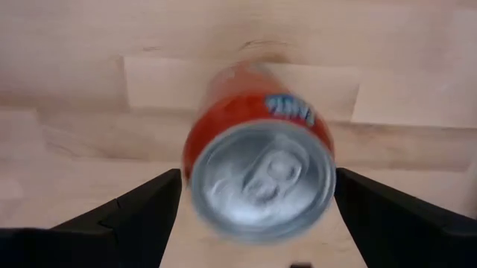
the red can @ 257,187 lateral position vs fingertips: left 0.003 meters
